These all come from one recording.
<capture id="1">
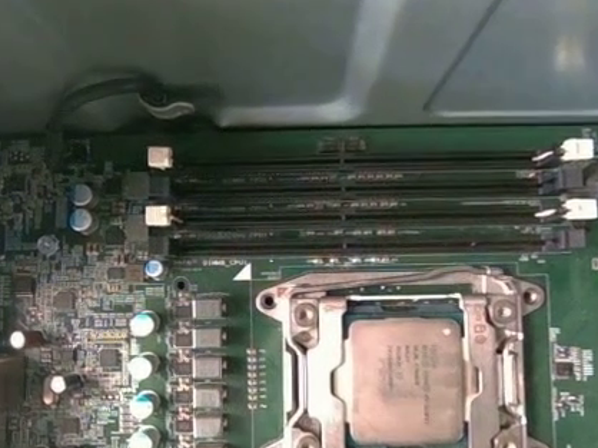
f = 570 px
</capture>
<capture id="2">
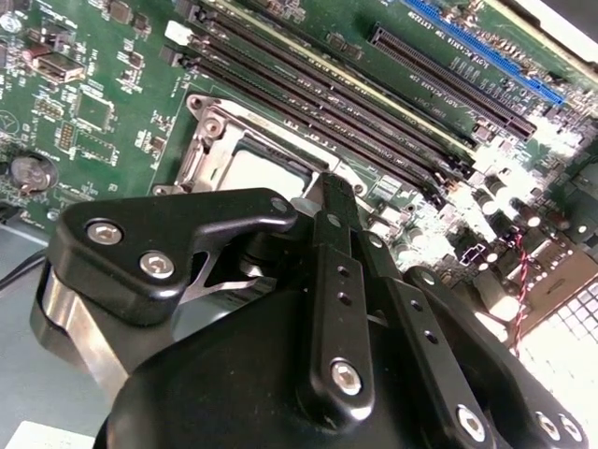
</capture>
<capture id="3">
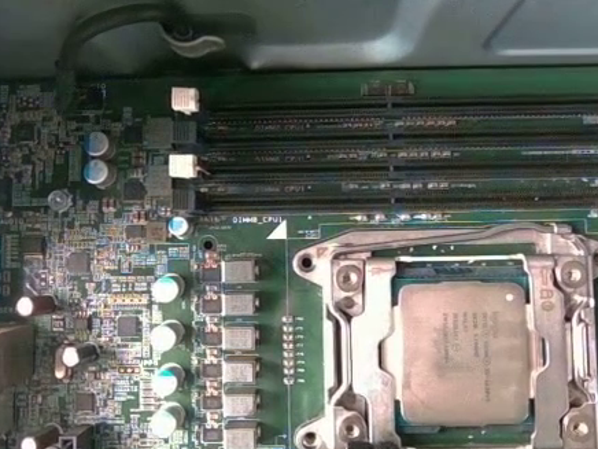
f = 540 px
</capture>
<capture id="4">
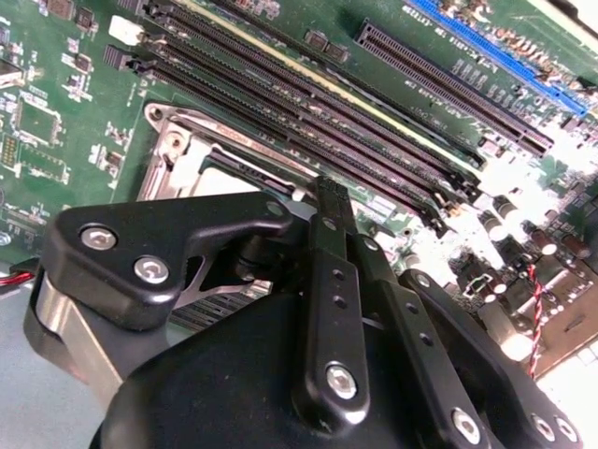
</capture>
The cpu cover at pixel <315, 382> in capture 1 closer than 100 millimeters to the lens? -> nope
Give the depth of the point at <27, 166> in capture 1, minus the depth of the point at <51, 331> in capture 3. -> 34 millimeters
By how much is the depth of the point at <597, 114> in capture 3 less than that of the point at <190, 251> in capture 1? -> 32 millimeters
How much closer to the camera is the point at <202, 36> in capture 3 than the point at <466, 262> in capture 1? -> 48 millimeters
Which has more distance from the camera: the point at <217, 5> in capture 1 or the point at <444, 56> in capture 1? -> the point at <444, 56> in capture 1
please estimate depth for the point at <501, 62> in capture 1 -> 161 millimeters
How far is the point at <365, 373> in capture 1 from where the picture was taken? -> 194 millimeters
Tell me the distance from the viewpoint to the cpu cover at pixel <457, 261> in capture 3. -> 172 millimeters
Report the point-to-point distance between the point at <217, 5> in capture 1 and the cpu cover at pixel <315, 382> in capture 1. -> 125 millimeters
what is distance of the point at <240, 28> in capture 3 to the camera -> 158 millimeters
